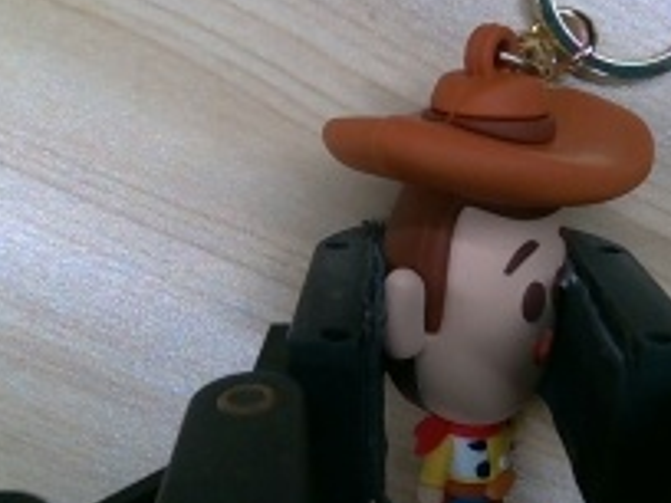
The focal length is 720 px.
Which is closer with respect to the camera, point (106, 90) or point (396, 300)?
point (396, 300)

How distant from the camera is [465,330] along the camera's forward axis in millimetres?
82

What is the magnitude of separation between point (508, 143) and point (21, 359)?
3.20 inches

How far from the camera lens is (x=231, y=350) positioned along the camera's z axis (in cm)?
11.1

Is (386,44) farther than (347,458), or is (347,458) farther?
(386,44)

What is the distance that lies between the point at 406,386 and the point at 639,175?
37mm

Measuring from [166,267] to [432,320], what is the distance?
0.152 feet

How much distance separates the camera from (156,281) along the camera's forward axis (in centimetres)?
11.1

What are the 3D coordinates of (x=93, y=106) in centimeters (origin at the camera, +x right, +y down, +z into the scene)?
(-3.5, -2.1, 10.8)

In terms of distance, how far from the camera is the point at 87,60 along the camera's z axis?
0.353 ft

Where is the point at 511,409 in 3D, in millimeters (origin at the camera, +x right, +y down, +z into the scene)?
(21, 19, 85)

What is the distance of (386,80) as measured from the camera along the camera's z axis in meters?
0.105

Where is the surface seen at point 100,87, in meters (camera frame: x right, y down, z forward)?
(-0.034, -0.024, 0.108)

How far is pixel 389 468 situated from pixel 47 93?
76 millimetres

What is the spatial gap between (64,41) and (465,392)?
7.6 cm

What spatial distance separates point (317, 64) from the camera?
105mm

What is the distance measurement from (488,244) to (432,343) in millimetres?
13

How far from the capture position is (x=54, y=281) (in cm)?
11.2

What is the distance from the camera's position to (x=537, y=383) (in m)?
0.087

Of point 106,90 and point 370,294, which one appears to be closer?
point 370,294

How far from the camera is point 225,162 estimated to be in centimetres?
10.8
